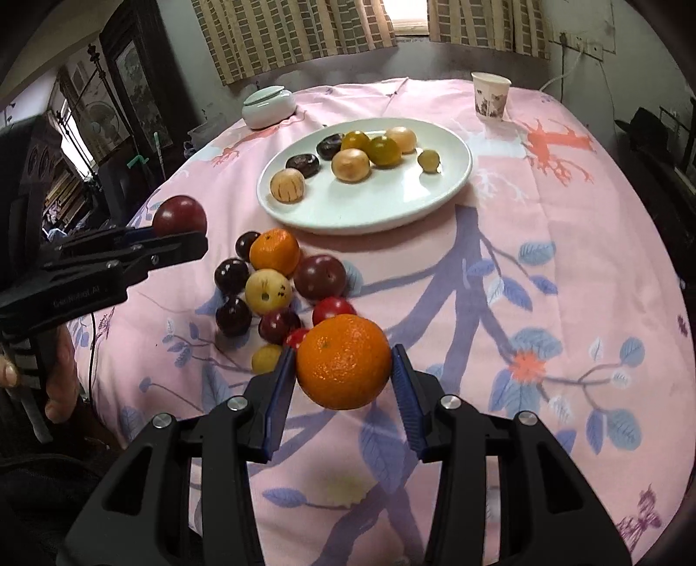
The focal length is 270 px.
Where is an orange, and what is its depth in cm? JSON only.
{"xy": [344, 356], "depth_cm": 10.4}
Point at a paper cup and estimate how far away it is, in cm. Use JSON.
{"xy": [491, 89], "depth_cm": 30.7}
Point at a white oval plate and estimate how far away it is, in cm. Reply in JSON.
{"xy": [395, 197], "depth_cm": 27.2}
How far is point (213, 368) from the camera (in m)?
0.200
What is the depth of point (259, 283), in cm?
20.3
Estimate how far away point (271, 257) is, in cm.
22.4
